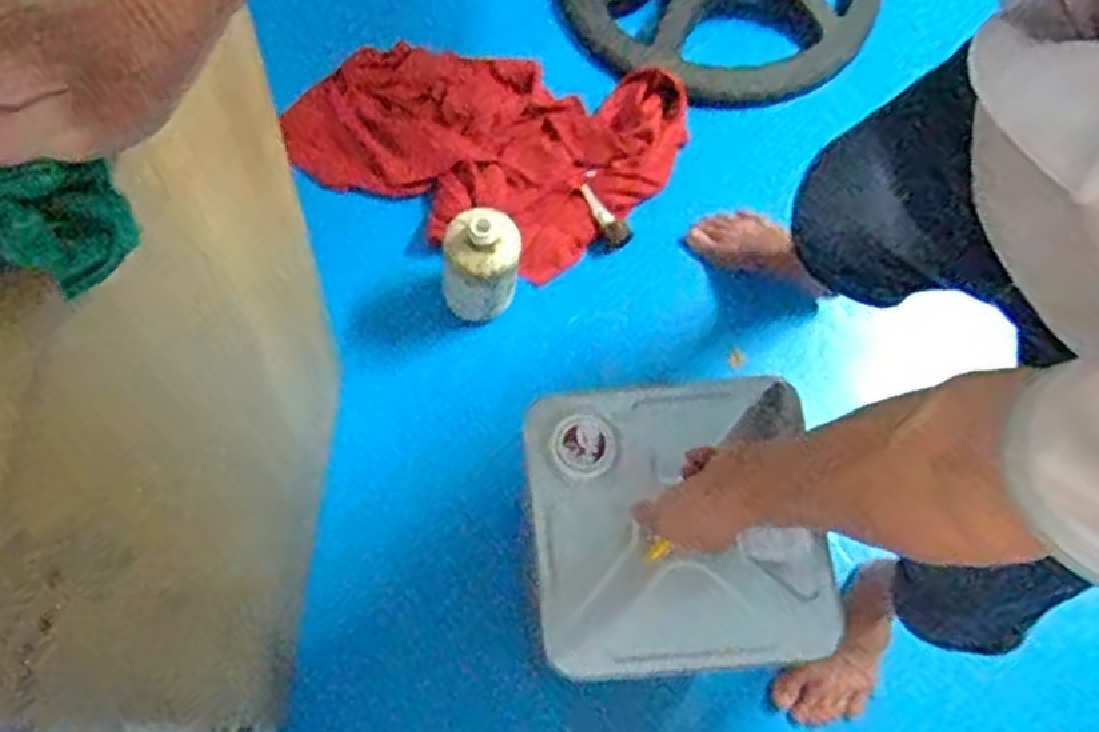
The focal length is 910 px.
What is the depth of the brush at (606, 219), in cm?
130.9
